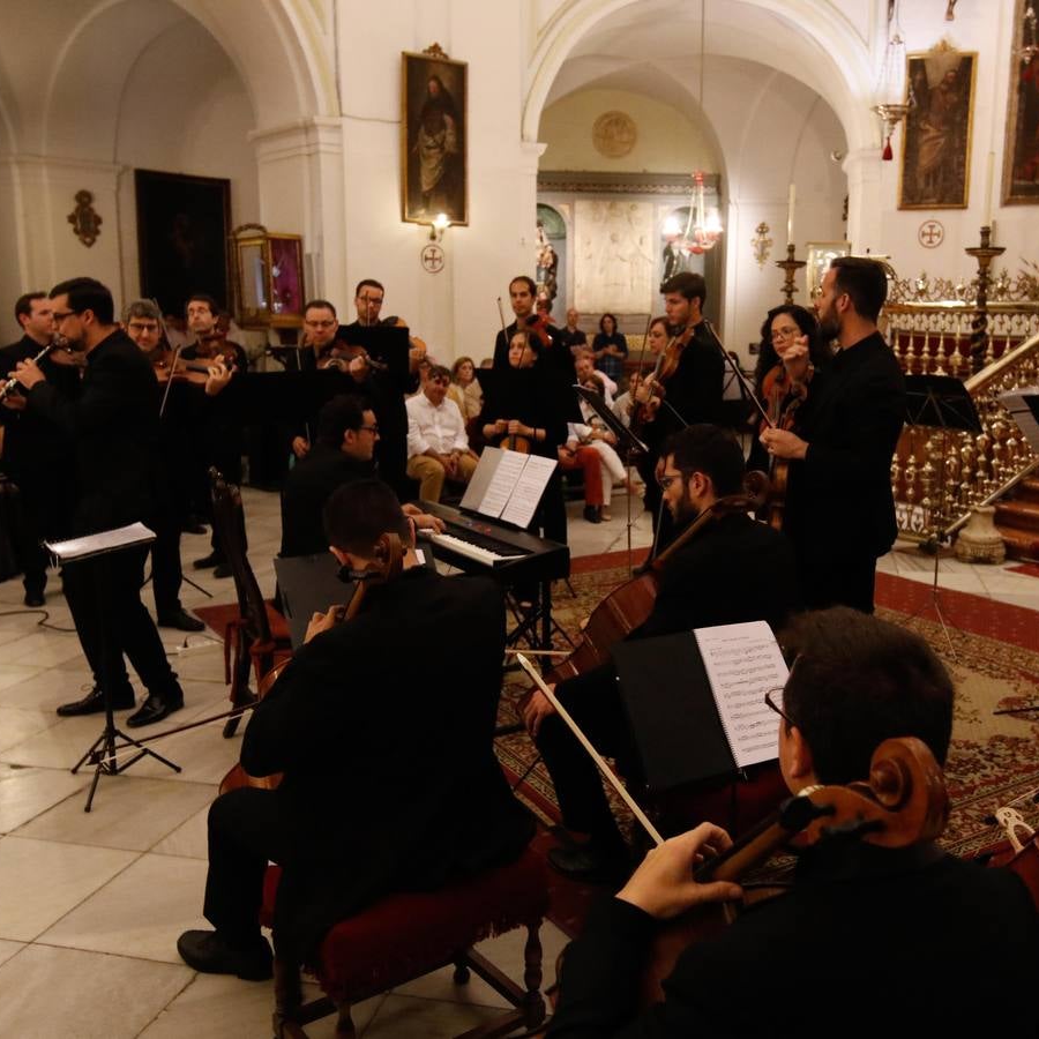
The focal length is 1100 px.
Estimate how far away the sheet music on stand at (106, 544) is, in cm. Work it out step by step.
Edges: (51, 556), (154, 531)
True span ≈ 36.0 cm
Span in pixels = sqrt((154 - 51)^2 + (556 - 531)^2) = 106 px
Depth = focal length * true span / span in pixels = 1100 * 36.0 / 106 = 373.6 cm
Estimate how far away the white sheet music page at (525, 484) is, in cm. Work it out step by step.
Edges: (525, 454), (525, 529)
True span ≈ 31.3 cm
Span in pixels = 529 - 454 = 75 px
Depth = focal length * true span / span in pixels = 1100 * 31.3 / 75 = 459.1 cm
